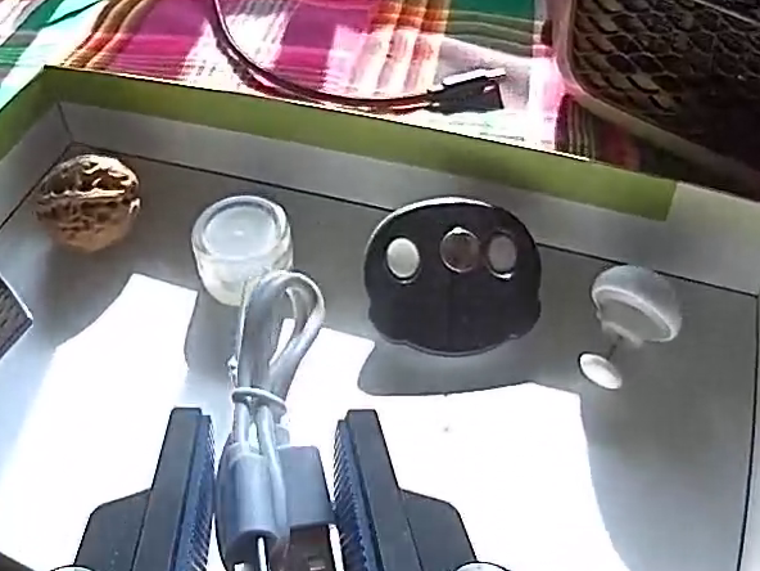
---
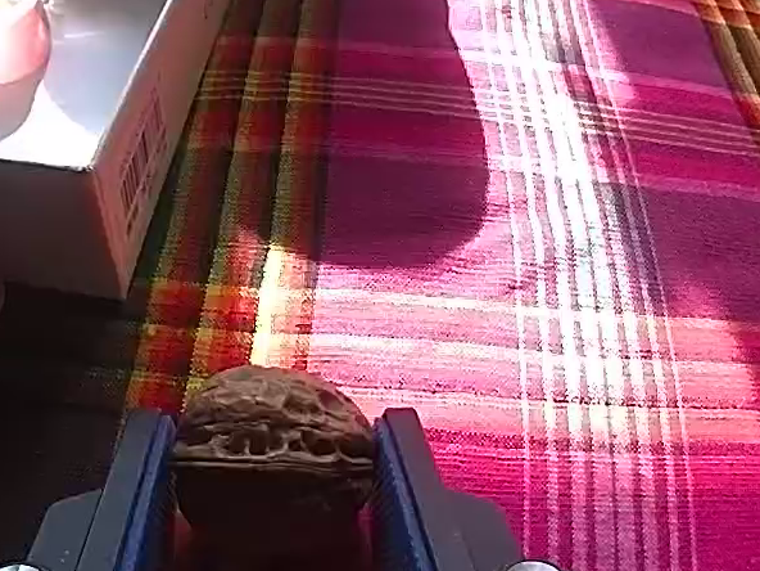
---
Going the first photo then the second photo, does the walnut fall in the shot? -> yes
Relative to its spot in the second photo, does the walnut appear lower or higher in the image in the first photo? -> higher
